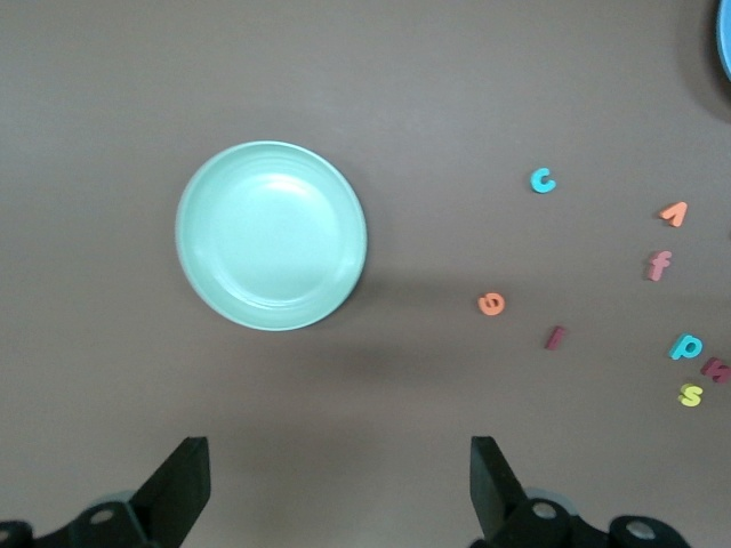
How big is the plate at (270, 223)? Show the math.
Real span ~ 19.9 cm
Edge pixels: (176, 236), (366, 236)
Apparent span = 366 - 176 = 190 px
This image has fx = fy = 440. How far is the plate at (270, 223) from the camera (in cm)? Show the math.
Depth = focal length * real span / apparent span = 440 * 19.9 / 190 = 46.1 cm
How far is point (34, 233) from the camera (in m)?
0.49
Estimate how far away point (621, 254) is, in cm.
47.4
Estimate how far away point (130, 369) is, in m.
0.52
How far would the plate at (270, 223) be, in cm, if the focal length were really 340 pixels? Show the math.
Depth = focal length * real span / apparent span = 340 * 19.9 / 190 = 35.6 cm
